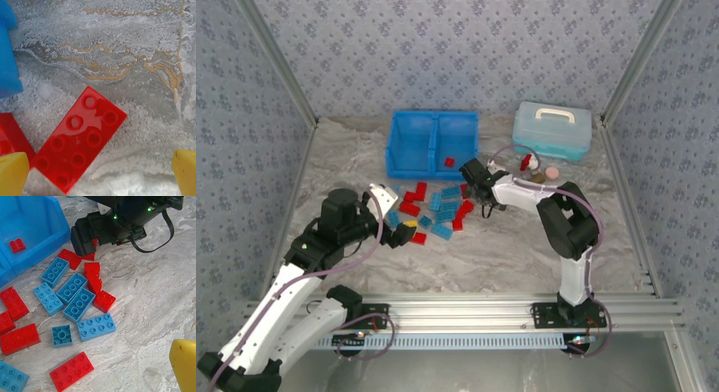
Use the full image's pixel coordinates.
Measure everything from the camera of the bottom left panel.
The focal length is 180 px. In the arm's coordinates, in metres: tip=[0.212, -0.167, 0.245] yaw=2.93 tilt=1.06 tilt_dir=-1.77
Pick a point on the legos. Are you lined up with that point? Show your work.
Legos: at (72, 287)
Going straight down, the gripper lands at: (85, 388)
Gap right in the image: about -0.020 m
Gap up in the image: about 0.176 m
Image right, in the arm's axes = (cos(yaw), sin(yaw)) = (cos(2.93), sin(2.93)) = (-0.978, 0.210)
Image up, in the arm's axes = (-sin(yaw), cos(yaw)) = (-0.210, -0.978)
Move = gap right * image right + gap up * image up = -0.020 * (-0.978, 0.210) + 0.176 * (-0.210, -0.978) = (-0.017, -0.176) m
New position = tip + move = (0.212, -0.167) + (-0.017, -0.176) = (0.195, -0.343) m
Distance to move = sqrt((-0.017)^2 + (-0.176)^2) = 0.177 m
Lined up (within 0.02 m)? 0.177 >= 0.02, so no
